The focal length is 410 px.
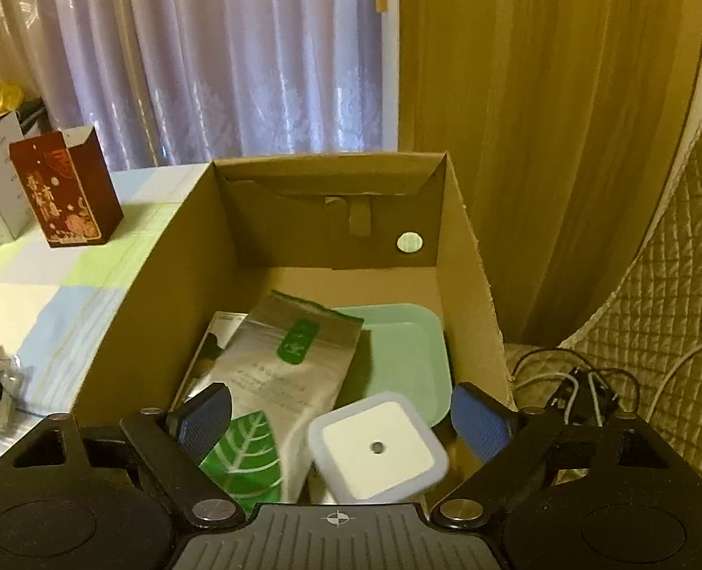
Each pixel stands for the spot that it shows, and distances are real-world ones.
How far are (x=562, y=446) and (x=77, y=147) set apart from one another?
53.8 cm

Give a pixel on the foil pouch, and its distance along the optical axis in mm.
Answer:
[282,365], 270 mm

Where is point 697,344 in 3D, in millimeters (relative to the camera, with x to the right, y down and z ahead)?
(486, 82, 437)

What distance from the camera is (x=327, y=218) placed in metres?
0.392

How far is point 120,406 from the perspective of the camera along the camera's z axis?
0.217 meters

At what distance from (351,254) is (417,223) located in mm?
74

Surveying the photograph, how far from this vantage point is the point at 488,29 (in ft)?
1.549

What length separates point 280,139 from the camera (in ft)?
4.953

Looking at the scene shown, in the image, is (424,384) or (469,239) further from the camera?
(424,384)

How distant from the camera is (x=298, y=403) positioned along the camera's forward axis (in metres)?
0.255

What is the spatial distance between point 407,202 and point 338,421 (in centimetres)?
21.9

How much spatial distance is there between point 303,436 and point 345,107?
136.7cm

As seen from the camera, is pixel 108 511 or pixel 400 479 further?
pixel 400 479

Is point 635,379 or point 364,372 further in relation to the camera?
point 635,379

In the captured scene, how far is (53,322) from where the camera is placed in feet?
1.283

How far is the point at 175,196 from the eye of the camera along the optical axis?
569mm

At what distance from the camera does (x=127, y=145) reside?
4.683 feet

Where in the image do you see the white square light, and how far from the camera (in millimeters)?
(379, 453), 212 millimeters

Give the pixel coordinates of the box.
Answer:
(468, 247)

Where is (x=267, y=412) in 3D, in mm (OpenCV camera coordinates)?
(-50, 77, 244)
